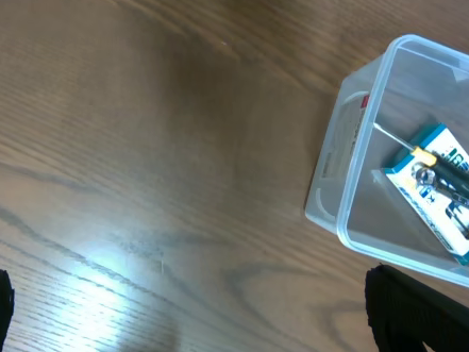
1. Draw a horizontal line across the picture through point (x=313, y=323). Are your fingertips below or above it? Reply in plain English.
In the picture, the fingertips are above point (x=313, y=323).
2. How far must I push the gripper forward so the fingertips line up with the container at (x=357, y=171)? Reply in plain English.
Along the gripper's pointing direction, the container at (x=357, y=171) lies ahead of the fingertips by 177 millimeters.
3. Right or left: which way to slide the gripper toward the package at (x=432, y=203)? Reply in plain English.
To center on the package at (x=432, y=203), the arm must translate right.
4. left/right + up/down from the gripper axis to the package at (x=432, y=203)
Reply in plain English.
The alignment correction needed for the package at (x=432, y=203) in the tool frame is 241 millimeters right and 124 millimeters down.
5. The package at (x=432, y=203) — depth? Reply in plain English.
The depth of the package at (x=432, y=203) is 356 millimeters.
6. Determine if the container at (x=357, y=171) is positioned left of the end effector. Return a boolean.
False
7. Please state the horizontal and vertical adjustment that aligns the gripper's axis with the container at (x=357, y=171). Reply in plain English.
Aligning the claw with the container at (x=357, y=171) in the gripper frame takes 128 millimeters right and 59 millimeters down.
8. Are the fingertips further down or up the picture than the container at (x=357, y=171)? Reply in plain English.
The fingertips are further down in the picture.
